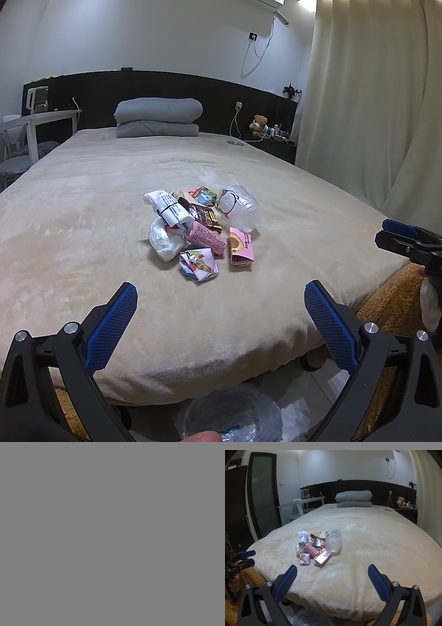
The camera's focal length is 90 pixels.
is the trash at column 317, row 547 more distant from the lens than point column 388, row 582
yep
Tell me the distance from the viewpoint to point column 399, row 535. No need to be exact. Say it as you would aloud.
forty-five centimetres
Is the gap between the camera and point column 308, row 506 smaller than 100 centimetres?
nope
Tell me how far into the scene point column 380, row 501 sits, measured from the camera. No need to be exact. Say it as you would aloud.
one hundred sixty-four centimetres
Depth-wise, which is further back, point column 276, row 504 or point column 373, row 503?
point column 373, row 503
